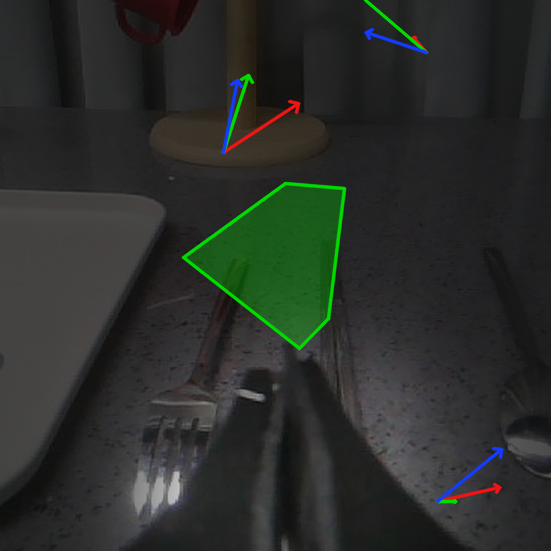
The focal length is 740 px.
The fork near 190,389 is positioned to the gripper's left.
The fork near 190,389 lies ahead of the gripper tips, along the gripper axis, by 14.1 cm.
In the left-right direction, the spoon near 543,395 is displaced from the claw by 9.7 cm to the right.
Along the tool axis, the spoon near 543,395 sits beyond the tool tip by 13.9 cm.
